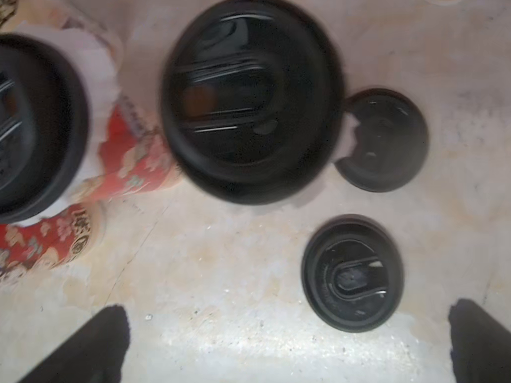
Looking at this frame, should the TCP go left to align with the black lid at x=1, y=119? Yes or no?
yes
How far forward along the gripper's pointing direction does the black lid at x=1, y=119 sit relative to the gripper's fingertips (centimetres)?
Something like 8 centimetres.
